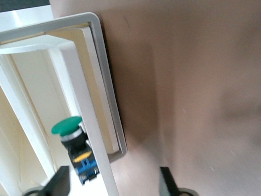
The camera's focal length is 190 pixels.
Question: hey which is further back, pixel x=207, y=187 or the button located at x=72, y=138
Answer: I'd go with the button located at x=72, y=138.

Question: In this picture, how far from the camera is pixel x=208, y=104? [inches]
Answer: About 6.1 inches.

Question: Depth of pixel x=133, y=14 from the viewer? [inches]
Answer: I'd estimate 8.4 inches.

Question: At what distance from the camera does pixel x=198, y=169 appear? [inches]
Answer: 7.8 inches.

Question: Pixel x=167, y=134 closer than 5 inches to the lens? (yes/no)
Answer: No

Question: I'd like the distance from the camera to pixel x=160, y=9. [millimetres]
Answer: Its depth is about 172 millimetres.

